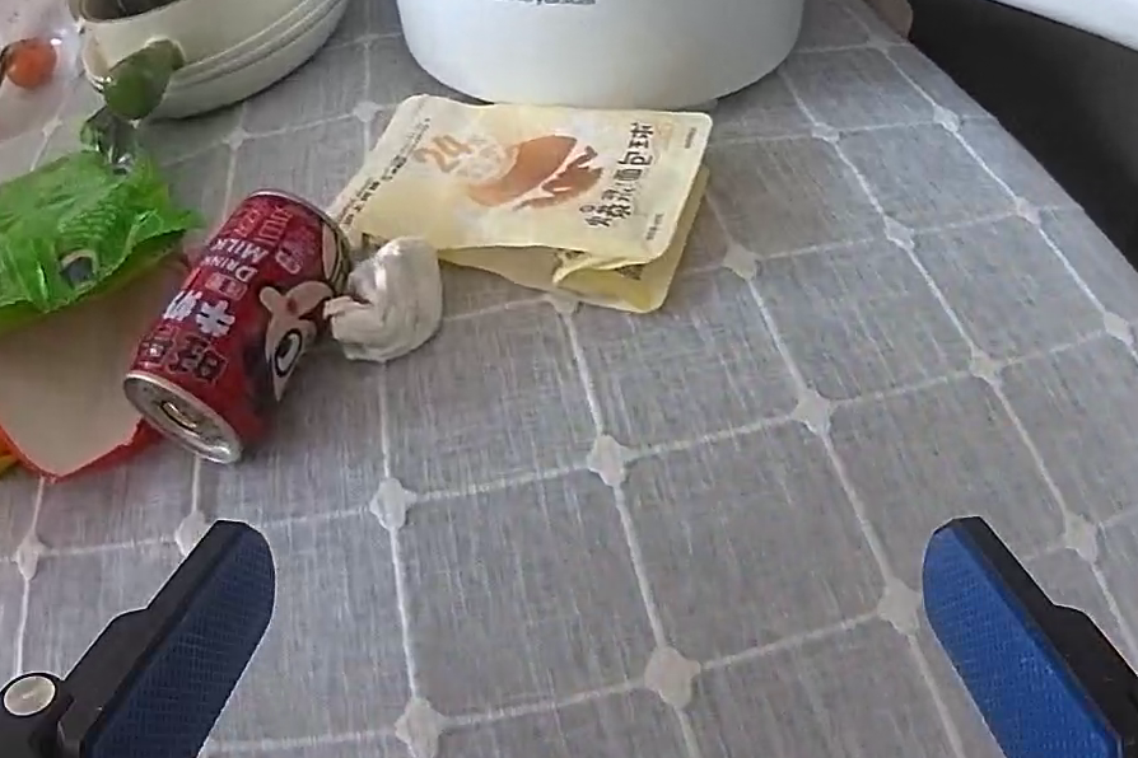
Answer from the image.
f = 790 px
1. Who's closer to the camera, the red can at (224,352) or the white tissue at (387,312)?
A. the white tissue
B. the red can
B.
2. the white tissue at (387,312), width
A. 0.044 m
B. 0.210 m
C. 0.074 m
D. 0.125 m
A.
